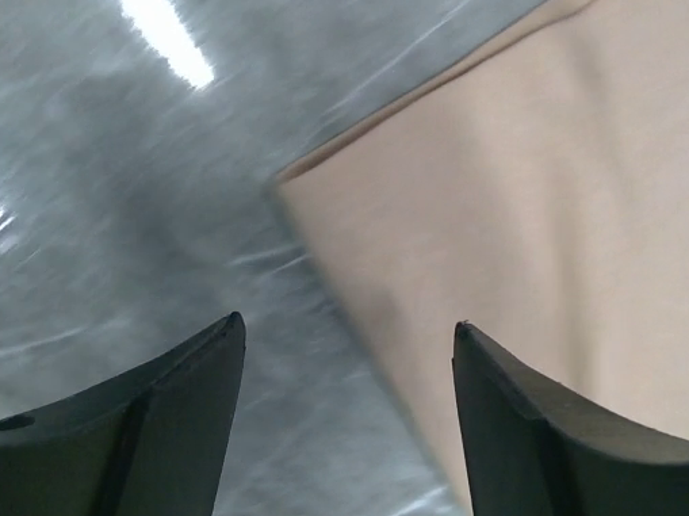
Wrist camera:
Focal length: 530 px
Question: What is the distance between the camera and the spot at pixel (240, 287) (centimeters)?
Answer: 17.8 cm

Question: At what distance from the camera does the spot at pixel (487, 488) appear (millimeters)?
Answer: 104 mm

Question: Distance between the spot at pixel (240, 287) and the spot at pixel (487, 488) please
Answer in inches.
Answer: 4.1 in

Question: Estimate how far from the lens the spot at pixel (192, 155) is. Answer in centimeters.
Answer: 16.1 cm

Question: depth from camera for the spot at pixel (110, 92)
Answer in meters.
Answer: 0.149 m

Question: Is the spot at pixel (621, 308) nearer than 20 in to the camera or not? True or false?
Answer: true

